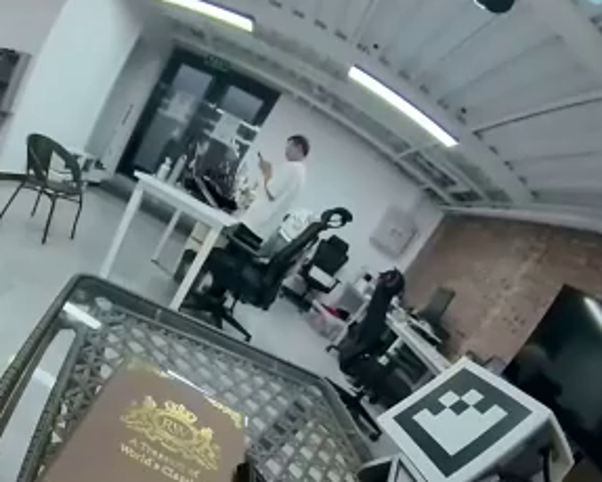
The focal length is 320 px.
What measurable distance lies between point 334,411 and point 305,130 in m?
4.85

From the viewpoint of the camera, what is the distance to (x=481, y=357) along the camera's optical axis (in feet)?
9.04

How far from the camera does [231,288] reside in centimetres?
209.1

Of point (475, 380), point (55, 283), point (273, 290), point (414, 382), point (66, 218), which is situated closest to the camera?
point (475, 380)

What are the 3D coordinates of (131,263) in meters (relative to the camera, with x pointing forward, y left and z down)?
(2.375, 1.363, 0.118)

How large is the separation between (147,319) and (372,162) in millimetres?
4996

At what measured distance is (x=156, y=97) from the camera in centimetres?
481.9

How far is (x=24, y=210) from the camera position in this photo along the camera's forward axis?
2.06 metres

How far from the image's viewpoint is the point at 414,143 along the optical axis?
446.0cm

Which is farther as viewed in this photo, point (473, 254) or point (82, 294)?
point (473, 254)

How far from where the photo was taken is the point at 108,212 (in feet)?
10.92

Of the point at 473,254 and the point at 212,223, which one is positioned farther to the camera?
the point at 473,254

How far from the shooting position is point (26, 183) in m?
1.79

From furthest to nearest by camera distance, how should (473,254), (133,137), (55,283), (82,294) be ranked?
1. (133,137)
2. (473,254)
3. (55,283)
4. (82,294)

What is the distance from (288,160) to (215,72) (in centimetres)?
318.9

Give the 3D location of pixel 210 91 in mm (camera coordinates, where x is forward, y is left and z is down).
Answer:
(4929, 1245, -2386)

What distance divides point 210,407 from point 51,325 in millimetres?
233

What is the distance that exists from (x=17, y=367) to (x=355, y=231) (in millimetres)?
4996

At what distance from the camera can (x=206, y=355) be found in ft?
1.66

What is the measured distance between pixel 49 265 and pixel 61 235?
596 mm

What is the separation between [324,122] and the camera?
5080 millimetres

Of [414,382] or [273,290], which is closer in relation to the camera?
[273,290]

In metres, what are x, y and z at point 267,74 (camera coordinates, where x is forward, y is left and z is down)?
(4.610, 0.355, -2.367)
